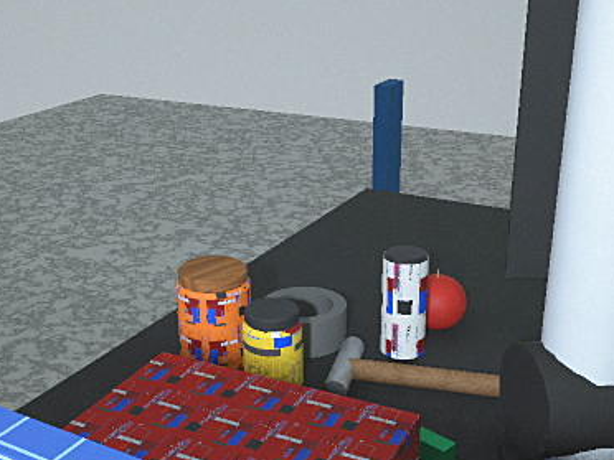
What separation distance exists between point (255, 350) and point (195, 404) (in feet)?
0.346

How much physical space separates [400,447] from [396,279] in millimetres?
259

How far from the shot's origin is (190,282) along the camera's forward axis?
3.110ft

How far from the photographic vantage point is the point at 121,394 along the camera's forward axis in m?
0.876

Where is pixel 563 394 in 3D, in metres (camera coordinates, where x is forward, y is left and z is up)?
(0.742, -0.219, -0.141)

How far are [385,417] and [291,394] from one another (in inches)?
4.01

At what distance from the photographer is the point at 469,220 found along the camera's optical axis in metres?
1.514

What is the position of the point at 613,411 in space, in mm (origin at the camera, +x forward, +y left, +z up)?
(748, -263, -156)

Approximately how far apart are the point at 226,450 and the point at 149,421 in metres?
0.095

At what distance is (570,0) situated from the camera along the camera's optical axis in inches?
35.65

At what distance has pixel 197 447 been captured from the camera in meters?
0.788

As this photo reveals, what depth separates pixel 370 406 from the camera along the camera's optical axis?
2.804ft

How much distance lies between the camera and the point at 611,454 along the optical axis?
781mm

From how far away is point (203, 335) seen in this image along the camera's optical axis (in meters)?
0.961
